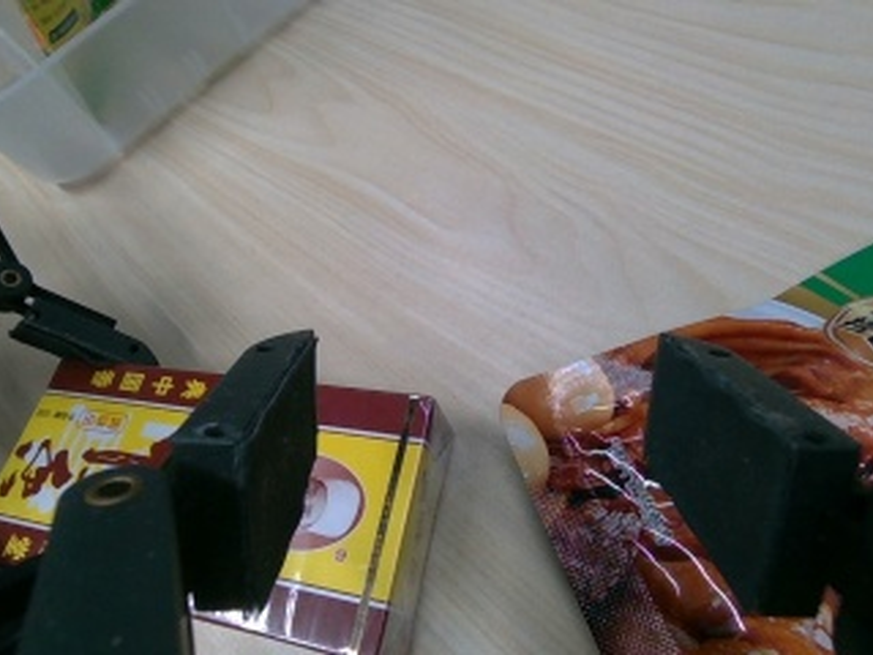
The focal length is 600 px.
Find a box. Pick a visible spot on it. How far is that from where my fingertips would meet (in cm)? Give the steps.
Where the fingertips would meet: pixel (472, 362), depth ≈ 11.2 cm
Box: pixel (66, 105), depth ≈ 22.9 cm
Forward = object depth - fingertip depth = 22.9 - 11.2 = 11.7 cm
Right of the fingertips ≈ -14.8 cm
Down from the fingertips ≈ -9.3 cm
Straight-line distance = sqrt(forward^2 + right^2 + down^2) = sqrt(11.7^2 + (-14.8)^2 + (-9.3)^2) = 21.0 cm
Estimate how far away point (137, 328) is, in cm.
21.1
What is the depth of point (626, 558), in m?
0.129
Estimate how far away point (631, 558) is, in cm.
12.9
